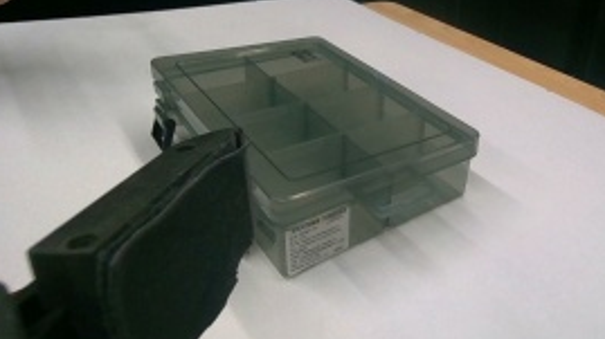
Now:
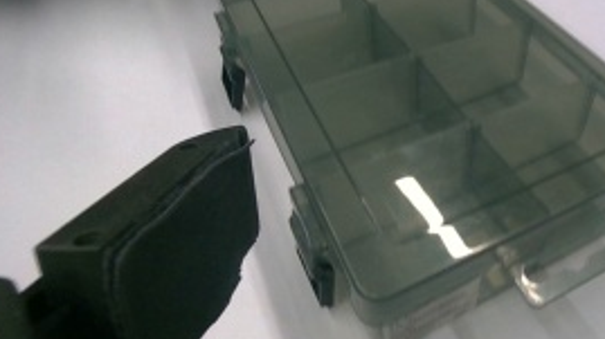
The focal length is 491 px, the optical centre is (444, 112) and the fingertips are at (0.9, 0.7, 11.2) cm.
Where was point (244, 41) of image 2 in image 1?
[184, 96]
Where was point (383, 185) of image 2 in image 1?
[288, 160]
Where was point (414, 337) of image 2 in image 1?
[307, 264]
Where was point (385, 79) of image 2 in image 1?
[284, 115]
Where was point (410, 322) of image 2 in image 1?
[304, 240]
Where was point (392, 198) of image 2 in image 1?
[293, 164]
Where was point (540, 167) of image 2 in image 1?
[386, 153]
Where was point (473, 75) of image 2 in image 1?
[345, 119]
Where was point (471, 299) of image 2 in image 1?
[344, 235]
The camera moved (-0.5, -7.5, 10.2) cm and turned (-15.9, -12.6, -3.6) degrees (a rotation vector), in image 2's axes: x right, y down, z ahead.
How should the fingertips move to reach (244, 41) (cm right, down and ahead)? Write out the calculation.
In image 1: (184, 96)
Lens distortion: small
Corrected for the turn = (184, 96) rotated by (15.9, 12.6, 3.6) degrees = (306, -51)
Disparity in y = -51 − 41 = -92 px
Pixels from centre = -51 − 112 = -163 px
Depth = (focal length × move down − pixels from centre × move ahead) / disparity = (491 × (-7.5) − (-163) × 10.2) / (-92) = (-3682.5 − (-1662.6)) / (-92) = -2019.9 / (-92) = 22.0 cm
Right of the camera = (x − centre x) × depth / focal length = (244 − 444) × 22.0 / 491 = -9.0 cm
Down from the camera = (y − centre y) × depth / focal length = (41 − 112) × 22.0 / 491 = -3.2 cm
From the fingertips = (right, down, depth) − fingertips = (-9.0, -3.2, 22.0) − (0.9, 0.7, 11.2) = (-9.9, -3.9, 10.8) cm
Between the fingers? no
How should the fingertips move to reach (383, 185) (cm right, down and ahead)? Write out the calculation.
In image 1: (288, 160)
Lens distortion: small
Corrected for the turn = (288, 160) rotated by (15.9, 12.6, 3.6) degrees = (402, 17)
Disparity in y = 17 − 185 = -168 px
Pixels from centre = 17 − 112 = -95 px
Depth = (focal length × move down − pixels from centre × move ahead) / disparity = (491 × (-7.5) − (-95) × 10.2) / (-168) = (-3682.5 − (-969)) / (-168) = -2713.5 / (-168) = 16.2 cm
Right of the camera = (x − centre x) × depth / focal length = (383 − 444) × 16.2 / 491 = -2.0 cm
Down from the camera = (y − centre y) × depth / focal length = (185 − 112) × 16.2 / 491 = 2.4 cm
From the fingertips = (right, down, depth) − fingertips = (-2.0, 2.4, 16.2) − (0.9, 0.7, 11.2) = (-2.9, 1.7, 5.0) cm
Between the fingers? no
